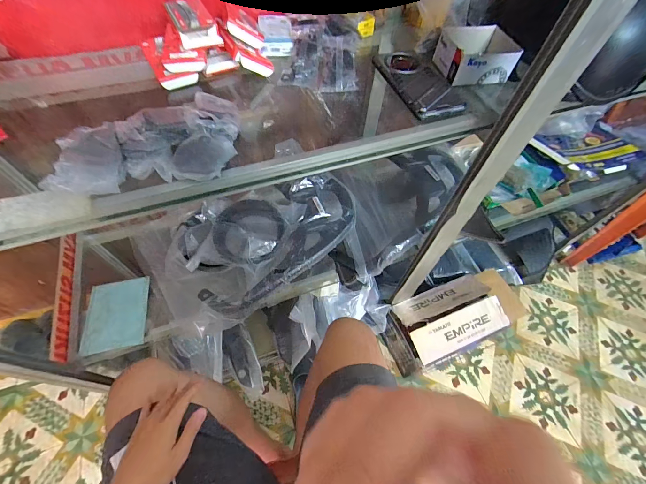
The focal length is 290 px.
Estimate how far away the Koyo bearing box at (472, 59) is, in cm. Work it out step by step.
Endpoints: (432, 57), (522, 54)
Actual size ≈ 14.3 cm
Size in the image = sqrt((522 - 432)^2 + (57 - 54)^2) = 90 px
Depth = focal length * actual size / size in the image = 290 * 14.3 / 90 = 46.1 cm
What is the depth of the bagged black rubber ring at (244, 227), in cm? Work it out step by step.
Endpoints: (212, 230), (285, 230)
Actual size ≈ 16.3 cm
Size in the image = 285 - 212 = 73 px
Depth = focal length * actual size / size in the image = 290 * 16.3 / 73 = 64.8 cm
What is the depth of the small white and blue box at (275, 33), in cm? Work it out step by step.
Endpoints: (275, 14), (275, 57)
Actual size ≈ 7.3 cm
Size in the image = 57 - 14 = 43 px
Depth = focal length * actual size / size in the image = 290 * 7.3 / 43 = 49.2 cm
